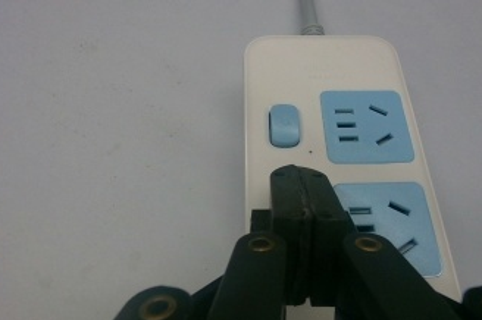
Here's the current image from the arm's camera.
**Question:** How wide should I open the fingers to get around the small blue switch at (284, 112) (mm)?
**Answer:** 11 mm

